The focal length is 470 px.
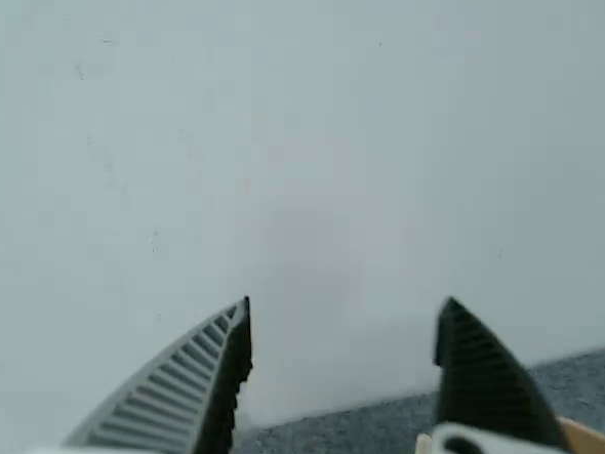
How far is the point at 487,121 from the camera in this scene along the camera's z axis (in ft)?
0.957

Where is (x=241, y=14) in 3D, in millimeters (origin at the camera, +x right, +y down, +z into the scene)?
(-31, -108, 238)

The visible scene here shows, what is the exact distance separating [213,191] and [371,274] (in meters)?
0.135

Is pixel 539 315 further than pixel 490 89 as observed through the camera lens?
Yes

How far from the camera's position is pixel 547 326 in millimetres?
414

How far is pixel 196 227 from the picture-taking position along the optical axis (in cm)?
29.2

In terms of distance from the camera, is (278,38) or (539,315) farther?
(539,315)

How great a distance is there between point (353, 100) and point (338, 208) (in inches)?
2.79

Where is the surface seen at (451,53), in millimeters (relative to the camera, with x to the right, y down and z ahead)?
(84, -97, 264)

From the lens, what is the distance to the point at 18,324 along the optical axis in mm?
306

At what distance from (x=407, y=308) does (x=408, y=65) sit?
0.629 feet

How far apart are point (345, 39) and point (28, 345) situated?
0.936 ft

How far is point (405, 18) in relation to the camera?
250mm

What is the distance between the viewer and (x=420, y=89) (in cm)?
27.2

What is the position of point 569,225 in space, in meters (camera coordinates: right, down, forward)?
(0.201, -0.001, 0.357)

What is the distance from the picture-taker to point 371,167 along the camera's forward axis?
292mm

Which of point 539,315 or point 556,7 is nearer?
point 556,7

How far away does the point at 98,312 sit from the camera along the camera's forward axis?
12.26 inches

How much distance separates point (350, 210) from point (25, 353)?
24.4cm

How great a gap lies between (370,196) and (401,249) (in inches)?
2.17

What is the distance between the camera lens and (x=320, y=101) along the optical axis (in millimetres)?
264
